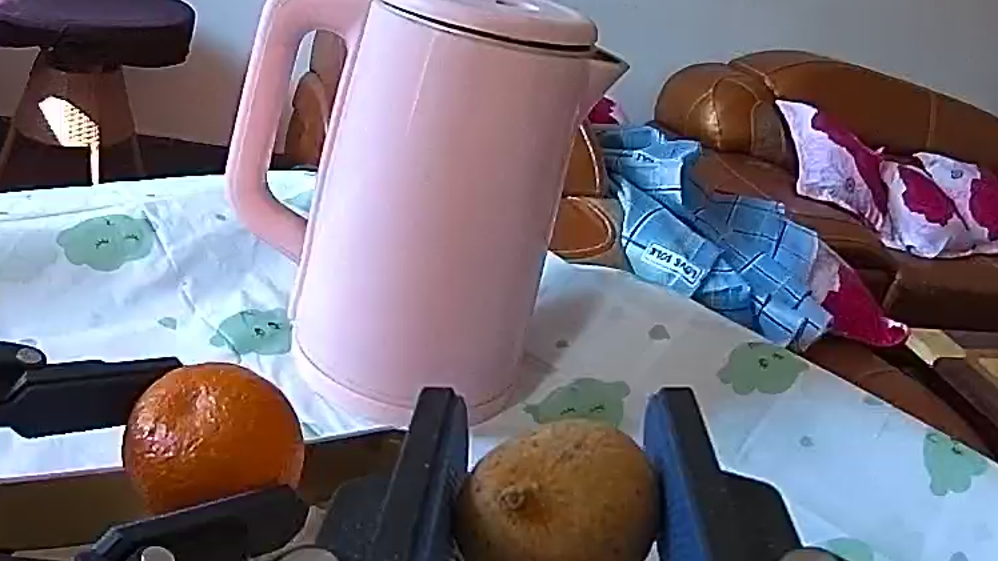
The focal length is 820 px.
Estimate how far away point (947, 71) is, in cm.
328.7
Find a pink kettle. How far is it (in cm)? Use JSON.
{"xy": [468, 85], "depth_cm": 38.1}
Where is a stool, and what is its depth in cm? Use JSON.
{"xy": [83, 25], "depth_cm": 166.1}
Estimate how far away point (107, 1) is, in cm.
187.4
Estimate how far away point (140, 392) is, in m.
0.190
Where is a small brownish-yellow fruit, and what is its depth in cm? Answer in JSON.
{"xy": [557, 519], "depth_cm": 9.4}
